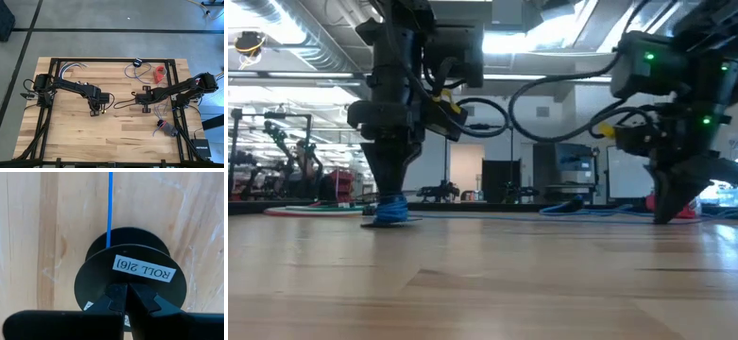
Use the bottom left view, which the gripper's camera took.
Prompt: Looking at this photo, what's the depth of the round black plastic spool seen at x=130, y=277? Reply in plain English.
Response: The round black plastic spool seen at x=130, y=277 appears at a camera distance of 3.7 in.

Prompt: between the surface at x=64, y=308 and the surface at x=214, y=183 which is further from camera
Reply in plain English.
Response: Of the surface at x=64, y=308 and the surface at x=214, y=183, the camera is farther from the surface at x=64, y=308.

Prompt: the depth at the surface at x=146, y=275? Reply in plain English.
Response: Seen from the camera, the surface at x=146, y=275 lies at a depth of 3.7 in.

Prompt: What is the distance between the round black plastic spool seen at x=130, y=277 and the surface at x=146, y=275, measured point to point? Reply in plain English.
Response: The straight-line distance between the round black plastic spool seen at x=130, y=277 and the surface at x=146, y=275 is 0.4 in.

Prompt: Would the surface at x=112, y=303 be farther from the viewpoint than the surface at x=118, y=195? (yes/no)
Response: no

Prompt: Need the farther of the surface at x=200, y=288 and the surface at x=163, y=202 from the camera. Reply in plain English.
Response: Out of the surface at x=200, y=288 and the surface at x=163, y=202, the one further from the camera is the surface at x=200, y=288.

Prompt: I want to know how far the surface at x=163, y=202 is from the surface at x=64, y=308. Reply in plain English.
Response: A straight line from the surface at x=163, y=202 to the surface at x=64, y=308 would be 4.7 in long.

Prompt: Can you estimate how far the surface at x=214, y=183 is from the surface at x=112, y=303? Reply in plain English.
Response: The real-world distance between the surface at x=112, y=303 and the surface at x=214, y=183 is approximately 4.2 in.

